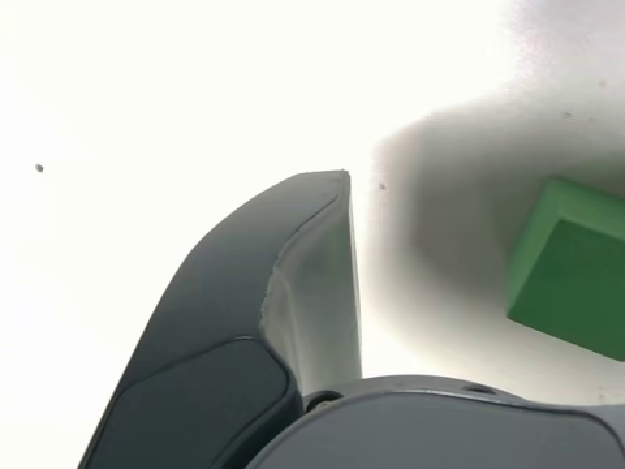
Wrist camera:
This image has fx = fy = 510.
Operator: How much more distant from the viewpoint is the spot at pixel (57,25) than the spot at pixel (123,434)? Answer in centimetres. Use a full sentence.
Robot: From the camera, the spot at pixel (57,25) is more distant than the spot at pixel (123,434) by 15.0cm.
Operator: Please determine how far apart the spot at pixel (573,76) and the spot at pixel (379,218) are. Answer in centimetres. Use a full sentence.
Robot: The spot at pixel (573,76) and the spot at pixel (379,218) sit about 8.7cm from each other.
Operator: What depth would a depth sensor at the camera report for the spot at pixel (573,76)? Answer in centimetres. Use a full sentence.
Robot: The distance between the lens and the spot at pixel (573,76) is 16.0cm.
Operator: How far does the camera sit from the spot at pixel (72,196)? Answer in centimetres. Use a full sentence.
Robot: The spot at pixel (72,196) has a depth from the camera of 25.7cm.
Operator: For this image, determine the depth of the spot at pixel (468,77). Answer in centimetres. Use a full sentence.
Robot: In this image, the depth of the spot at pixel (468,77) is roughly 17.2cm.
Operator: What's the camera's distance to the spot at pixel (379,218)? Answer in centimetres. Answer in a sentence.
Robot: The distance between the camera and the spot at pixel (379,218) comes out to 20.7cm.
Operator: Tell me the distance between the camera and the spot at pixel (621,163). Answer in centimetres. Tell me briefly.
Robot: The spot at pixel (621,163) is at a depth of 16.7cm.
